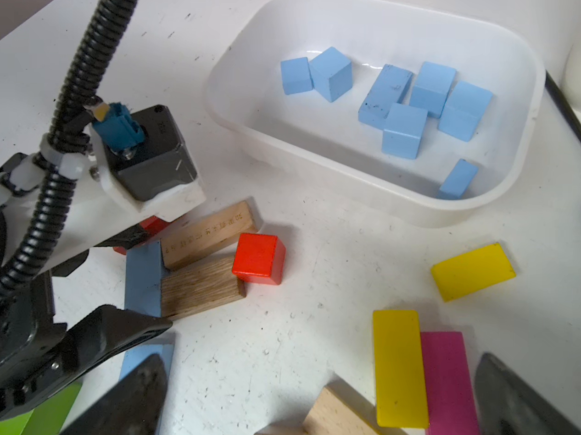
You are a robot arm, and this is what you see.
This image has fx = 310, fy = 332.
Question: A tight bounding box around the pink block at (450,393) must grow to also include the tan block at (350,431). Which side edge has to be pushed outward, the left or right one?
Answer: left

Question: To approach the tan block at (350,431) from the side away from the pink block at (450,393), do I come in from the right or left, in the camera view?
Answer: left

